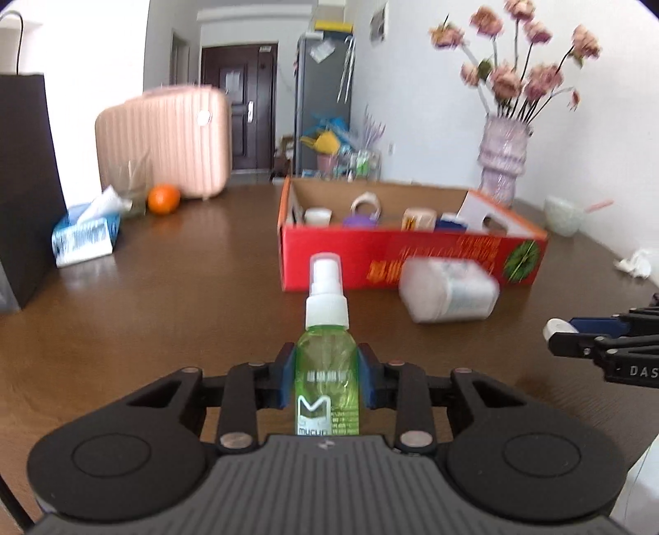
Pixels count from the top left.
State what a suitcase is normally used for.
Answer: Carrying belongings when travelling
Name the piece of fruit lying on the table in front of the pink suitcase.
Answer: An orange
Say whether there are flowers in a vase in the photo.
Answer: Yes, there are
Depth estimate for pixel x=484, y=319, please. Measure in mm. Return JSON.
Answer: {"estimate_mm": 281}
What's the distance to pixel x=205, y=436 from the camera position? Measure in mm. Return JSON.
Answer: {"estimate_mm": 158}
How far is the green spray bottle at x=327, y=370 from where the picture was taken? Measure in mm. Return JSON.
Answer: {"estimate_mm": 131}
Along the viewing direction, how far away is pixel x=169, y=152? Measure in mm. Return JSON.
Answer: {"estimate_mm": 522}
